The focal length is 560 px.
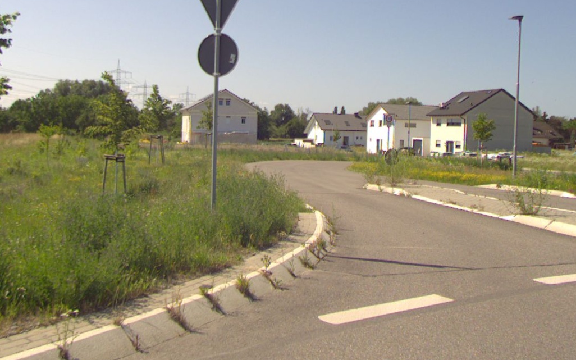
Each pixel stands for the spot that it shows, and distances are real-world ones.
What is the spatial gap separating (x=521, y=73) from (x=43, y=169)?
69.5 ft

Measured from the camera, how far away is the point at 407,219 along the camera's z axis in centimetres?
1103

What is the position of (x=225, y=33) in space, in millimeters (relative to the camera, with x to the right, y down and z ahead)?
(-880, -1990, 7761)

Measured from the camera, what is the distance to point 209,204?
26.2ft

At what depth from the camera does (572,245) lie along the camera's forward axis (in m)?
8.77

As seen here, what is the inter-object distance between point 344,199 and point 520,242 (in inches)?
237

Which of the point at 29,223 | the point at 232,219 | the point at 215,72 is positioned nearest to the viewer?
the point at 232,219

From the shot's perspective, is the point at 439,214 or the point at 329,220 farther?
the point at 439,214

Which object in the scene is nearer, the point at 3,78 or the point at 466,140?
the point at 3,78

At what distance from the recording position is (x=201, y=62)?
784 cm

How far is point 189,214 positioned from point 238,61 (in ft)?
7.43

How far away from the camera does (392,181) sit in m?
19.2

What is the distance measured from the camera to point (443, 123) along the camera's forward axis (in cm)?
7646

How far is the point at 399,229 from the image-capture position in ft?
31.6

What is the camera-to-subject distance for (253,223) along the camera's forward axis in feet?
23.5

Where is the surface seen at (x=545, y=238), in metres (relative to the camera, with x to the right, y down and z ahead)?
(4.14, 0.89, 9.41)

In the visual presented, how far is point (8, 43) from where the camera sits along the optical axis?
7.48m

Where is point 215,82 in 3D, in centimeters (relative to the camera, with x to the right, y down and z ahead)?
(-102, -132, 773)

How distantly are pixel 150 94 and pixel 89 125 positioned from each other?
12.0m

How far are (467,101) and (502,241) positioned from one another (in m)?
69.2

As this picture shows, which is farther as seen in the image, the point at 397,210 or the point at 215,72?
the point at 397,210

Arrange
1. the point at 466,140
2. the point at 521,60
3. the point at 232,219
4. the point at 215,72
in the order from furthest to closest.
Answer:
1. the point at 466,140
2. the point at 521,60
3. the point at 215,72
4. the point at 232,219

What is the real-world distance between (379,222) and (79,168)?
21.5 metres
